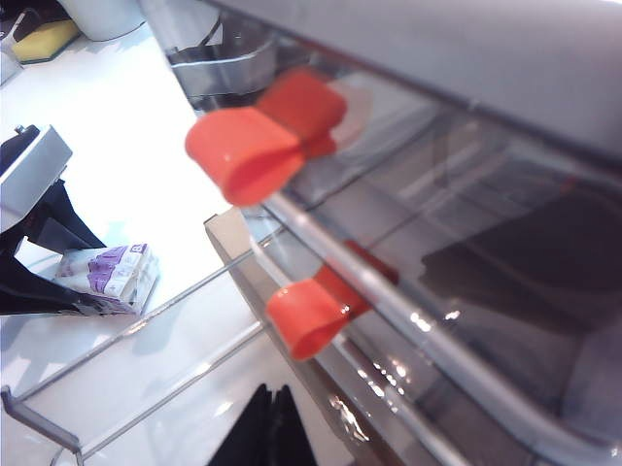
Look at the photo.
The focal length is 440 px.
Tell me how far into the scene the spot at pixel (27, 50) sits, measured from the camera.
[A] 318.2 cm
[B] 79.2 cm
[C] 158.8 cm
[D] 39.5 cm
B
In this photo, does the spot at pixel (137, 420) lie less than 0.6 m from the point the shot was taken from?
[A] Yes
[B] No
A
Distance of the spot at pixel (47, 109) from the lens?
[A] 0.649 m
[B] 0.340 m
A
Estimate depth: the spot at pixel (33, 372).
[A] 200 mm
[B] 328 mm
B
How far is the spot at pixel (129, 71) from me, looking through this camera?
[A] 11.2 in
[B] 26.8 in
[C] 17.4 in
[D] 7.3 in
B
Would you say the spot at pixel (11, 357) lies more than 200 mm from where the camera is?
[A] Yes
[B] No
A
